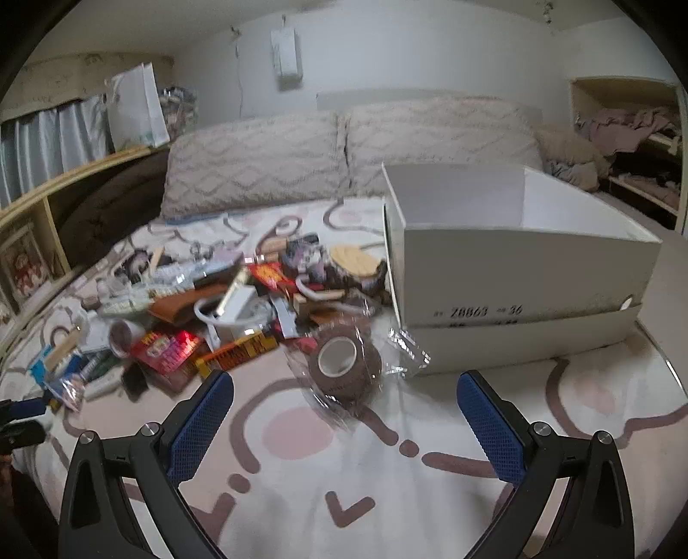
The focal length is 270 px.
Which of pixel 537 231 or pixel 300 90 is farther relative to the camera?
pixel 300 90

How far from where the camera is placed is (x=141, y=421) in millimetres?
157

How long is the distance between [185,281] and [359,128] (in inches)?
27.99

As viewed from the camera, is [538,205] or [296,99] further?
[296,99]

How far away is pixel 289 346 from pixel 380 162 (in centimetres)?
65.7

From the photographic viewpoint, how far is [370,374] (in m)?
0.160

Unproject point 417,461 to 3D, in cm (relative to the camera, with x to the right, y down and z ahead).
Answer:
(4.1, 9.5, 12.7)

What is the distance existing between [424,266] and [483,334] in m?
0.068

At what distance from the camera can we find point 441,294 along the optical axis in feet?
0.502

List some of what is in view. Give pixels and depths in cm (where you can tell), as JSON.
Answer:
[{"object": "white open box", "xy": [516, 267], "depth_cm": 13.5}, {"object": "wooden shelf", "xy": [51, 202]}]

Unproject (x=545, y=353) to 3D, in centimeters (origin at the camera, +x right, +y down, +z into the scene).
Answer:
(16.5, 4.7, 17.1)

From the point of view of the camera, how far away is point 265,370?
20.8 cm

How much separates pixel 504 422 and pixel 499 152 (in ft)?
2.792

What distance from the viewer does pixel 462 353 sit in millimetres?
174

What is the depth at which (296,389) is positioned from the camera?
0.187 m

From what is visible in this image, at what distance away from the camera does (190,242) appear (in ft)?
1.685

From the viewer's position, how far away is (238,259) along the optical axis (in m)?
0.329

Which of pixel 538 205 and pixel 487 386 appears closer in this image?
pixel 487 386
